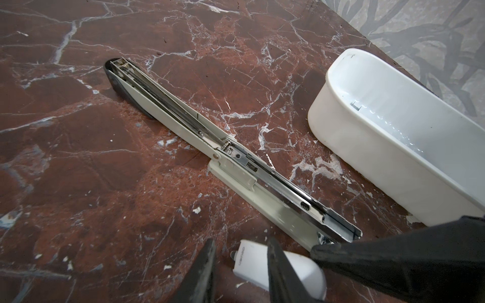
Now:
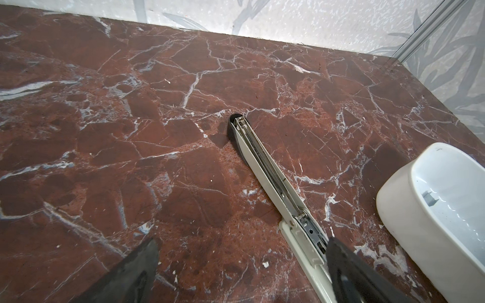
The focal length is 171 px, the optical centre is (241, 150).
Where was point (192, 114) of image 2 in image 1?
[72, 69]
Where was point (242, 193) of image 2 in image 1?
[158, 145]
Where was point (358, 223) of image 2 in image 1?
[293, 144]
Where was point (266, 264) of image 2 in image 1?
[197, 210]
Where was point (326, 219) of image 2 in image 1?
[261, 148]
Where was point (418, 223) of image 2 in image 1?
[340, 120]
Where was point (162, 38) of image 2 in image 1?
out of view
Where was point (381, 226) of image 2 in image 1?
[316, 141]
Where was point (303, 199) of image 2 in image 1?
[233, 135]
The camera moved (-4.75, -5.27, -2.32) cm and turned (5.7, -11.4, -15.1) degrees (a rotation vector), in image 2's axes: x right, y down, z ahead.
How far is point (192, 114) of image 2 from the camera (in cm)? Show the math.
Match in image 1: (72, 69)
Lens distortion: small
Corrected for the turn = (72, 69) rotated by (-5.7, 11.4, 15.1) degrees = (153, 69)
Parallax in y = 69 - 114 = -45 px
Pixels from centre = 69 - 150 = -81 px
Depth = (focal length × move down - pixels from centre × move ahead) / parallax = (171 × (-5.27) - (-81) × (-2.32)) / (-45) = (-901.17 - 187.92) / (-45) = -1089.09 / (-45) = 24.2 cm
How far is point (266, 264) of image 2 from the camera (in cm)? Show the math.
Match in image 1: (197, 210)
Lens distortion: small, but non-square pixels can throw off triangulation
Estimated depth ≈ 17.2 cm
